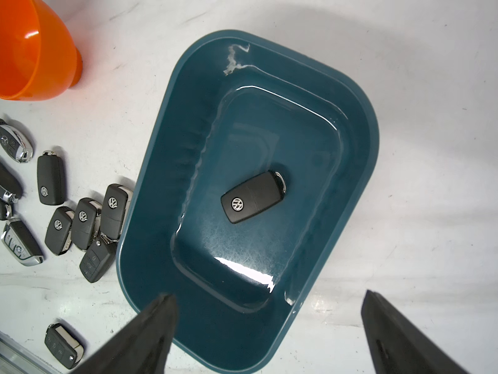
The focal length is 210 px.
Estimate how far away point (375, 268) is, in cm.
20.6
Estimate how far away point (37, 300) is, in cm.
33.5
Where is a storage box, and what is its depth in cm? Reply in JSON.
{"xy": [157, 162], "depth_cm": 19.0}
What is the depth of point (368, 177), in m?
0.138
